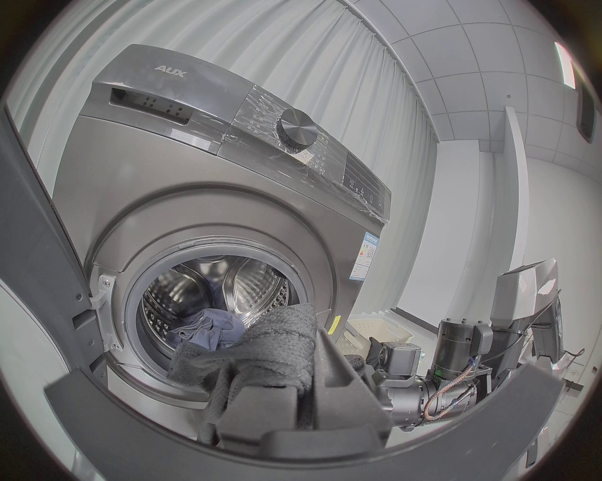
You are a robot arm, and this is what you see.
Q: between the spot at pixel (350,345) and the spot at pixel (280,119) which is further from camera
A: spot at pixel (350,345)
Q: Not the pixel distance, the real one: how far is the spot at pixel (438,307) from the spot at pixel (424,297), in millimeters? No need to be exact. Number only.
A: 242
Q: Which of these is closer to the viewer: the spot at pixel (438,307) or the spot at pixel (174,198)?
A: spot at pixel (174,198)
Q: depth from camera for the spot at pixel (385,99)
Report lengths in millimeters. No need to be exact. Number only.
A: 1080
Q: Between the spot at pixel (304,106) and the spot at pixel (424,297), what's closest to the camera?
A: spot at pixel (304,106)
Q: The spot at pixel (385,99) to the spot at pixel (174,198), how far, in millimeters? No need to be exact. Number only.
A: 1787
